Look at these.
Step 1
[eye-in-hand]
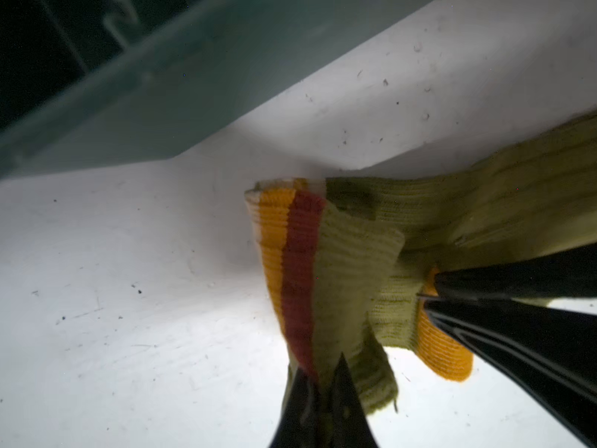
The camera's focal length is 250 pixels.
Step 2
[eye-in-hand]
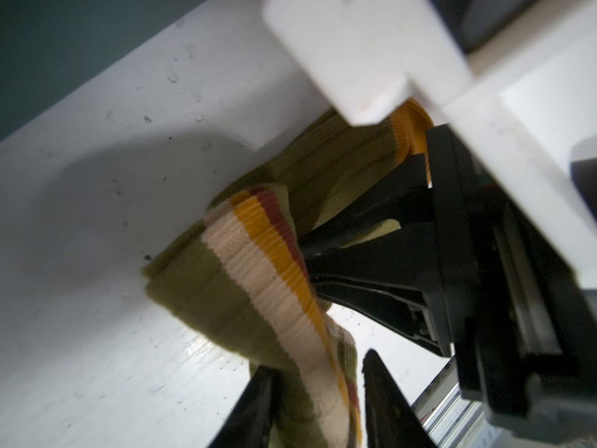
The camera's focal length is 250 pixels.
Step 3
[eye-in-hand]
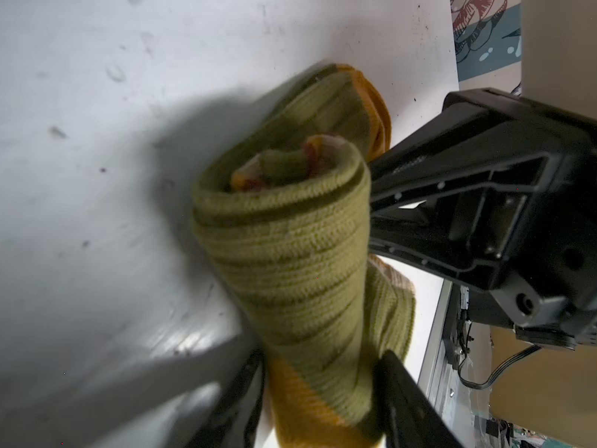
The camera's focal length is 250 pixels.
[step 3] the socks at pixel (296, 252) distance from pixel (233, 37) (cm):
7
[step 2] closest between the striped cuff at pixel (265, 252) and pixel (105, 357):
striped cuff at pixel (265, 252)
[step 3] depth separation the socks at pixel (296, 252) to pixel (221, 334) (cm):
3
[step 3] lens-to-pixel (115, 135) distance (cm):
6
